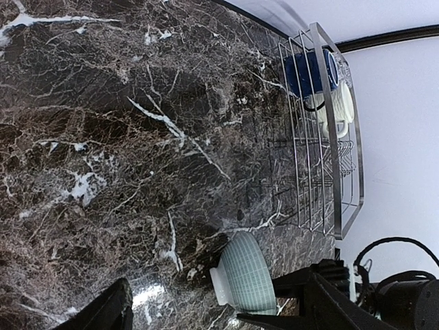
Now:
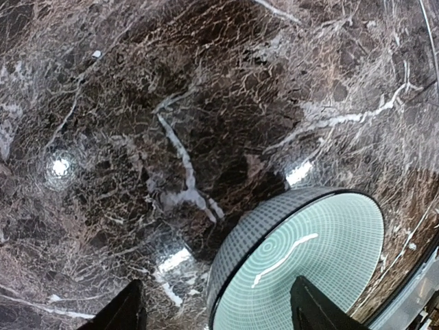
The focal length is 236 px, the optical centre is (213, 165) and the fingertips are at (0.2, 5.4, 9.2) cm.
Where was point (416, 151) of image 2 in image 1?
[281, 252]
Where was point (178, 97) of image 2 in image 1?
[177, 206]
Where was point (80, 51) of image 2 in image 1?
[145, 167]
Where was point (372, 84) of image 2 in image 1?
[257, 213]
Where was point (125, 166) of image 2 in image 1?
[148, 232]
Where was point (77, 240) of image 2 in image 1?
[109, 268]
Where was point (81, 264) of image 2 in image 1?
[105, 284]
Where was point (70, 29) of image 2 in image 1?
[142, 153]
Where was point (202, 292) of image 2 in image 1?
[163, 315]
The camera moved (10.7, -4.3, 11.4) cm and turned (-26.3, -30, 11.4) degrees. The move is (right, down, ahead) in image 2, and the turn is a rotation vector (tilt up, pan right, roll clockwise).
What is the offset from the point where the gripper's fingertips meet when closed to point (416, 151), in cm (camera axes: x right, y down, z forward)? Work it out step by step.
In image 1: (281, 252)
Lens distortion: too large to triangulate
Depth by eye ≈ 20.2 cm
Right of the camera ≈ 23.4 cm
Down from the camera ≈ -1.6 cm
Offset = (right, down, depth) - fingertips = (23.4, -1.6, 20.2) - (0.2, 5.4, 9.2) = (23.2, -7.0, 11.0) cm
Between the fingers? no
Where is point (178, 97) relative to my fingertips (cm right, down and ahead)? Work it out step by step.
In image 1: (177, 206)
Lens distortion: small
With the camera's turn undone = (177, 206) rotated by (26.3, 30, -11.4) degrees = (305, 86)
Parallax in x = 305 - 178 = 127 px
Pixels from centre = 305 - 213 = 92 px
Depth = (focal length · move right - pixels from centre · move ahead) / parallax = (236 · 10.7 - 92 · 11.4) / 127 = (2525.2 - 1048.8) / 127 = 1476.4 / 127 = 11.6 cm
Right of the camera = (x - centre x) · depth / focal length = (178 - 213) · 11.6 / 236 = -1.7 cm
Down from the camera = (y - centre y) · depth / focal length = (97 - 165) · 11.6 / 236 = -3.3 cm
Offset = (right, down, depth) - fingertips = (-1.7, -3.3, 11.6) - (0.2, 5.4, 9.2) = (-1.9, -8.7, 2.4) cm
Between the fingers? no
